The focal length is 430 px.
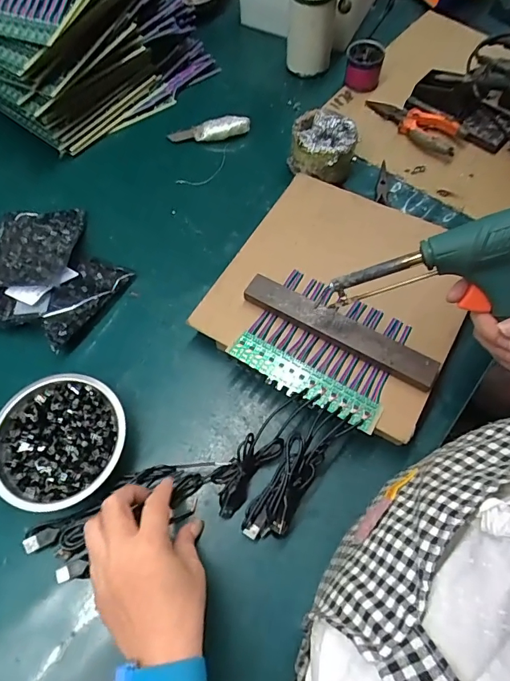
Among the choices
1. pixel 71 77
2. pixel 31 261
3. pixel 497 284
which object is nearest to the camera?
pixel 497 284

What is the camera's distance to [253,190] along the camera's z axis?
59.9cm

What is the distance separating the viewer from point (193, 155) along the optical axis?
65.7 centimetres

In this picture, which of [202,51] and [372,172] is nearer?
[372,172]

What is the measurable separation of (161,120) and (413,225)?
0.432 m

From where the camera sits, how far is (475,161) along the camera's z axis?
2.059 feet

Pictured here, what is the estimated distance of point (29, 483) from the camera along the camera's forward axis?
0.412 m

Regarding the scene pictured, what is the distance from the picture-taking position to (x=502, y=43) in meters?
0.693

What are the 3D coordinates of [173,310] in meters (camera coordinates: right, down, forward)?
(-0.100, -0.037, 0.531)

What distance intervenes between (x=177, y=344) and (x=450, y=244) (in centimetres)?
30.6

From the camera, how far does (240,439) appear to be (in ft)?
1.478

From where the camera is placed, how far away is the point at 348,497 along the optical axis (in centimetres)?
42.3

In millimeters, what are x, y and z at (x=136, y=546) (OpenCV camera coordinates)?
(-92, 159, 337)

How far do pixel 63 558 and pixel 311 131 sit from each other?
0.565 m

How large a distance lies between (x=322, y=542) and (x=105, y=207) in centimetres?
49.1

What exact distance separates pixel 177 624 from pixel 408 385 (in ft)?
0.944

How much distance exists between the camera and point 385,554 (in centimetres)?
27.3

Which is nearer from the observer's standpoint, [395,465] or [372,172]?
[395,465]

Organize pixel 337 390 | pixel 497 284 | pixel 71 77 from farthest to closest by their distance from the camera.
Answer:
1. pixel 71 77
2. pixel 337 390
3. pixel 497 284

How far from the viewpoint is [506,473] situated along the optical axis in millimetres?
260

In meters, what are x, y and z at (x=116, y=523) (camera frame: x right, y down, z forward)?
(-0.112, 0.149, 0.353)

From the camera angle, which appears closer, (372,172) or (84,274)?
(84,274)

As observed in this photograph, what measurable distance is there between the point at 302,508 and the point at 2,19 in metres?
0.664
